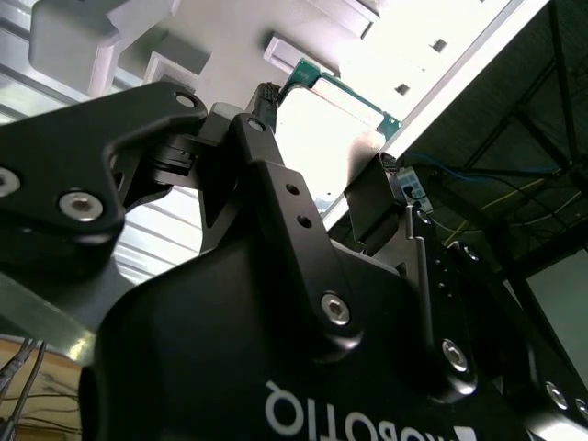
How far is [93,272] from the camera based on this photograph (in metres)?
0.07

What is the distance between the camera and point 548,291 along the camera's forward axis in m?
1.18

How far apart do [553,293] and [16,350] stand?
5.148 feet

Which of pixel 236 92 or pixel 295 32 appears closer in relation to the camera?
pixel 295 32

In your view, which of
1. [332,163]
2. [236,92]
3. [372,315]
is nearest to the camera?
[372,315]

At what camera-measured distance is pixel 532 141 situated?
4.024 feet

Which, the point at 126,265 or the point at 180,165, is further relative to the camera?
the point at 126,265

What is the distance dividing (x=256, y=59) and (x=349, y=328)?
258 millimetres

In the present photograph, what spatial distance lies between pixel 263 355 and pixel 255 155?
0.06 m

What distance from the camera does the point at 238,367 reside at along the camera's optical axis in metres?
0.06

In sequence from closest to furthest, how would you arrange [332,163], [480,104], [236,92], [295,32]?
[332,163]
[295,32]
[236,92]
[480,104]

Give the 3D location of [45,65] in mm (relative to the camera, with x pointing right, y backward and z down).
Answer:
(-100, -146, -62)

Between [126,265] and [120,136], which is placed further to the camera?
[126,265]

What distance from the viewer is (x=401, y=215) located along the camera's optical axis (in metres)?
0.13

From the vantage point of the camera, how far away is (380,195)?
145mm

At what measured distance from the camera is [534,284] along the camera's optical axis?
1.23 m

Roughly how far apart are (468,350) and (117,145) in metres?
0.09

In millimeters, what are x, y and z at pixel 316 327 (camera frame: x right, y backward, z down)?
(4, -64, 19)

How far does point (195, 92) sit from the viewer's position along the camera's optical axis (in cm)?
30.2

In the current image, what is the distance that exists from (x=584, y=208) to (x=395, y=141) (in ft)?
5.04

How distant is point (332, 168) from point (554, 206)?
163.3cm

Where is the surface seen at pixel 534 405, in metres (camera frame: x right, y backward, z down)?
(0.060, -0.090, 0.046)

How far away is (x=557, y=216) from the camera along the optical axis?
4.747 ft
